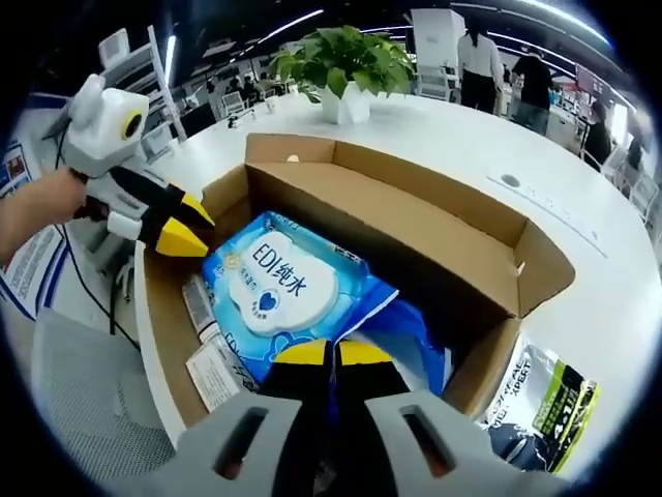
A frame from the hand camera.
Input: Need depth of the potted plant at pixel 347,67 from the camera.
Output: 389 millimetres
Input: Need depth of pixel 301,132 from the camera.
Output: 563 millimetres
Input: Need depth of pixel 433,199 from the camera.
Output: 236 millimetres
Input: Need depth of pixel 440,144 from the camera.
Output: 394 millimetres
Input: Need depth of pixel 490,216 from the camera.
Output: 190 millimetres
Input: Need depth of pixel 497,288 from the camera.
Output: 93 millimetres
